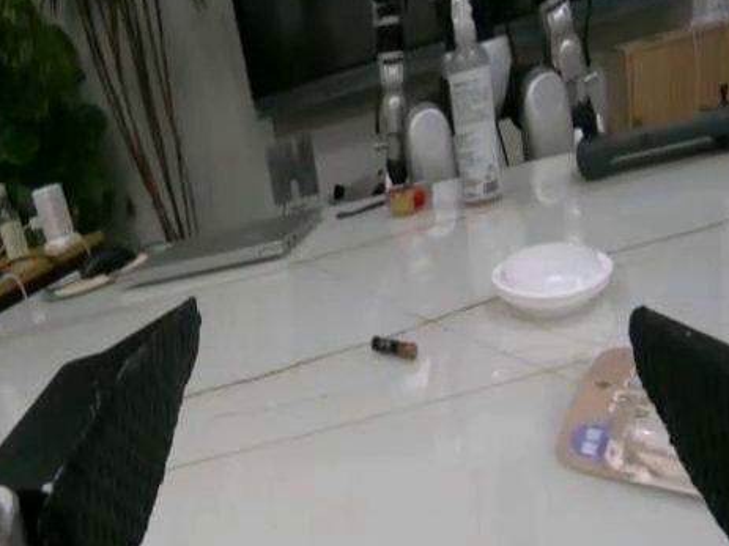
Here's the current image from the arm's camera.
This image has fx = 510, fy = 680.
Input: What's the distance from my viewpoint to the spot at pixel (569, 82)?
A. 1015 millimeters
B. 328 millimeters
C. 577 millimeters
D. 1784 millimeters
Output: A.
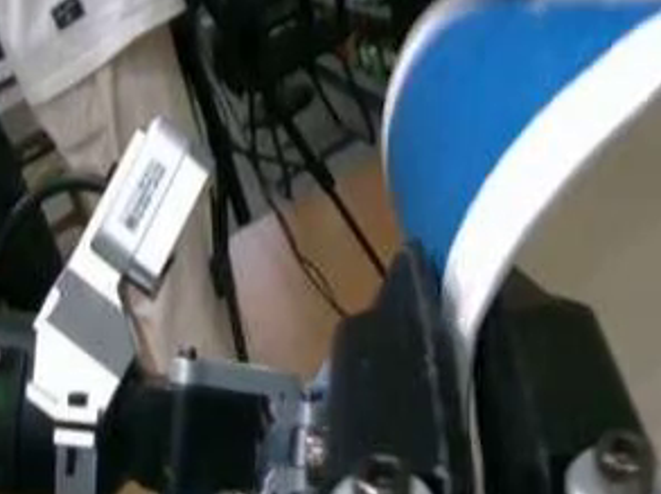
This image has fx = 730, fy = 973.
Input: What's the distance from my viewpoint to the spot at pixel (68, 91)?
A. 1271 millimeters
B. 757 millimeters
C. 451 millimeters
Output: A.
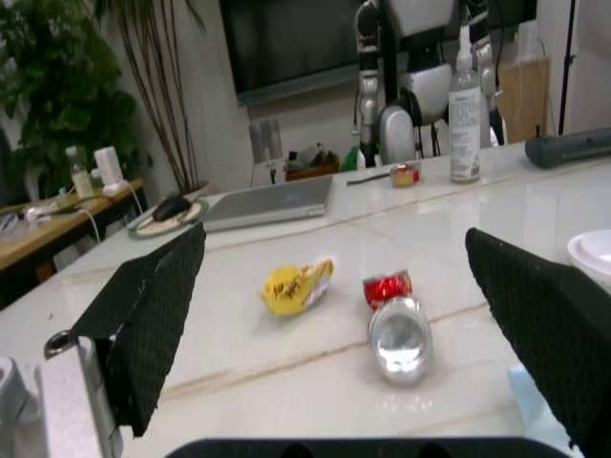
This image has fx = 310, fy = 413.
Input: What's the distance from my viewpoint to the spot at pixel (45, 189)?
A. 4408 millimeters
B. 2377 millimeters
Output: B.
